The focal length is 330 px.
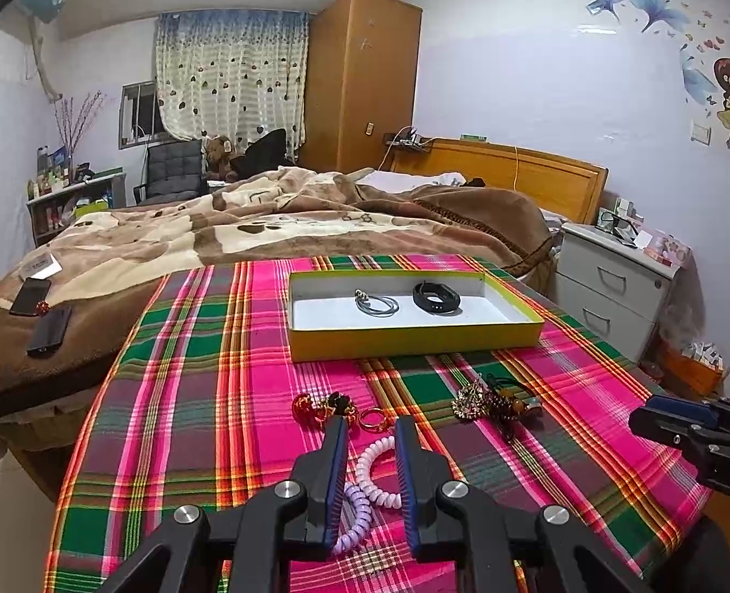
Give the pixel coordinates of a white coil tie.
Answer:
(376, 469)

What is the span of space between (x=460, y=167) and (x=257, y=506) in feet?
6.375

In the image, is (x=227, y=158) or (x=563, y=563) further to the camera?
(x=227, y=158)

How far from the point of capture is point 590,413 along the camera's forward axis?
0.249 m

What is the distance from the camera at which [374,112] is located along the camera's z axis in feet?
6.633

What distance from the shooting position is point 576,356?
33.9 cm

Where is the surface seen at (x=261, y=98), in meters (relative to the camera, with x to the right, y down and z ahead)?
(-0.848, -1.665, 2.308)

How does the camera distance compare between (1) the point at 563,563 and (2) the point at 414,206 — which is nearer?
(1) the point at 563,563

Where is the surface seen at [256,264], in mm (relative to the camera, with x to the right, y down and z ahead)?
(-179, -56, 530)

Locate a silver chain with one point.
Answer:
(376,303)

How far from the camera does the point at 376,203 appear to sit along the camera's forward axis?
1315mm

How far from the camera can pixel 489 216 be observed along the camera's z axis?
3.436 ft

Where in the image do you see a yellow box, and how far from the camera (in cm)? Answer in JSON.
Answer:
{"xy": [416, 337], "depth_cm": 30.9}

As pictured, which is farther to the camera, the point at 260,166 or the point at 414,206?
the point at 260,166

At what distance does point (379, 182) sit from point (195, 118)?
5.310 feet

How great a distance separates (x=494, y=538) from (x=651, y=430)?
16.3 centimetres

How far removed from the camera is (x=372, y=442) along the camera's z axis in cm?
21.8

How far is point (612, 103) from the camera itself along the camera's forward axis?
0.978 m

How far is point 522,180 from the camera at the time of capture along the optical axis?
1.402 metres

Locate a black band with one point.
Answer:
(436, 297)

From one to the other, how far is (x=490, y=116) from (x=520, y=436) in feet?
6.129

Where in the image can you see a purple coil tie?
(352, 524)
